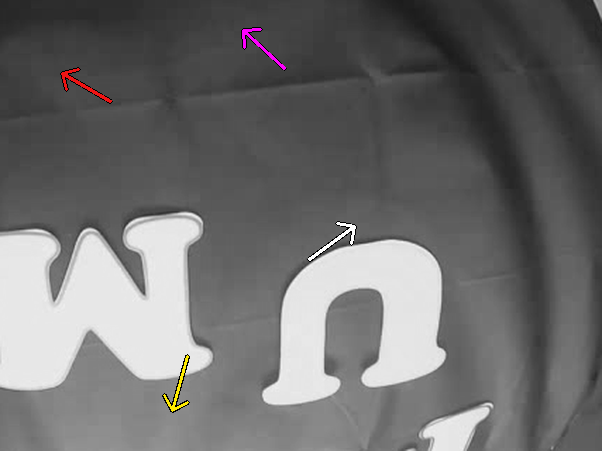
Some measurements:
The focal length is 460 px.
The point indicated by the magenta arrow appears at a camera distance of 59.1 centimetres.
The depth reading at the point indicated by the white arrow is 69.0 centimetres.
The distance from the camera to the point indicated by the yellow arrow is 68.6 centimetres.
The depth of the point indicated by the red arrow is 53.2 centimetres.
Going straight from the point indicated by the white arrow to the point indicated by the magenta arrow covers 36.1 centimetres.
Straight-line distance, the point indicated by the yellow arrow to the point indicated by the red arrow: 62.8 centimetres.
